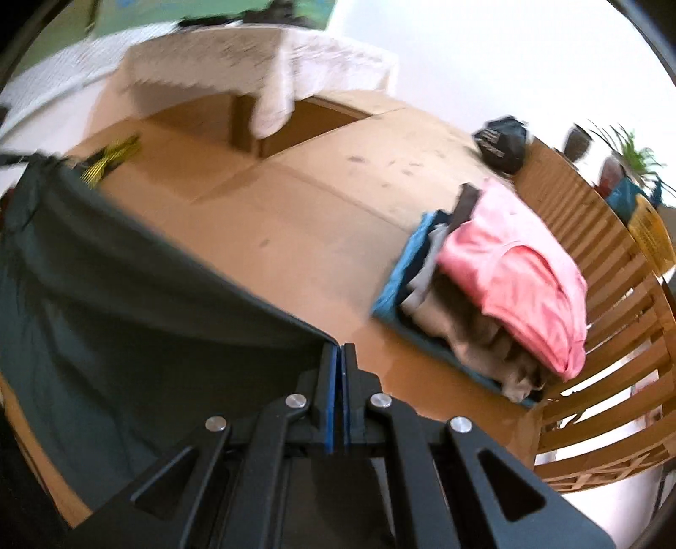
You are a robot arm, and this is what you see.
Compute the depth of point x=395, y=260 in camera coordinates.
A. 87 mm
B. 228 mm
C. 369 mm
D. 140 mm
C
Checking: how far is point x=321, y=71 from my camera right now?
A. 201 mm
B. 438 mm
B
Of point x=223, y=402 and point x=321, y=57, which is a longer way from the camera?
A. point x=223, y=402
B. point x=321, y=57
B
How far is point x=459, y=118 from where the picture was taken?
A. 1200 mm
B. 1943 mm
A
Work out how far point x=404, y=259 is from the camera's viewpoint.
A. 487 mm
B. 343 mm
B
